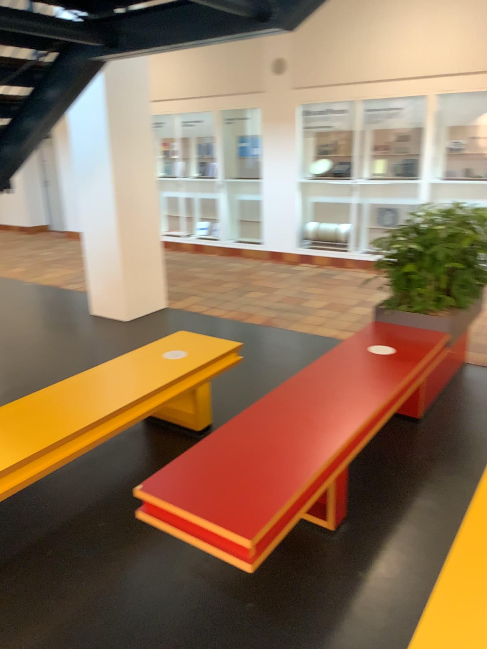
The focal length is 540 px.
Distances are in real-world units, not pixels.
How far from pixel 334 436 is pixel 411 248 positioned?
5.66 feet

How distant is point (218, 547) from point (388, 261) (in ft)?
8.08

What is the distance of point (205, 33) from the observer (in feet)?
8.86

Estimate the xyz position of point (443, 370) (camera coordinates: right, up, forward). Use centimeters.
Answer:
(135, -36, 361)

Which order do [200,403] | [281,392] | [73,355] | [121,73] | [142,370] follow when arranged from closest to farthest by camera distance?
[281,392]
[142,370]
[200,403]
[73,355]
[121,73]

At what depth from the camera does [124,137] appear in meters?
4.97

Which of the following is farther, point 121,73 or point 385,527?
point 121,73

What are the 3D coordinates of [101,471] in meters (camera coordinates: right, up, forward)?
(-0.73, -0.79, 2.76)

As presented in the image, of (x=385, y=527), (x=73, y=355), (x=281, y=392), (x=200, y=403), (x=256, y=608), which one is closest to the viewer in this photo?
(x=256, y=608)

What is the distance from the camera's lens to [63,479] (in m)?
2.70

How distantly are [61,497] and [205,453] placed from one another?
91cm

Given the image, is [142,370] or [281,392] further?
[142,370]

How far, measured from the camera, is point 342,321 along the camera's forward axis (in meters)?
4.95

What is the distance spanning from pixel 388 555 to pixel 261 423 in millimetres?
731

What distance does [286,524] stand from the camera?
1.90 meters

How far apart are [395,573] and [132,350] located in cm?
289

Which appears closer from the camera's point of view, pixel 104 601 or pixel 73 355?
pixel 104 601

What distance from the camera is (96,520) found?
7.91 feet

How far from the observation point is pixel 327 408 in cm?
247

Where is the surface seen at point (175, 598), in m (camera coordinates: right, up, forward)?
(-0.25, -1.04, 1.99)

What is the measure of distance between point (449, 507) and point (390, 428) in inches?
29.0

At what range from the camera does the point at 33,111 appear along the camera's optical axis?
3602 mm

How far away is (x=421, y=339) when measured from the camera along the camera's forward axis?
3.21 m
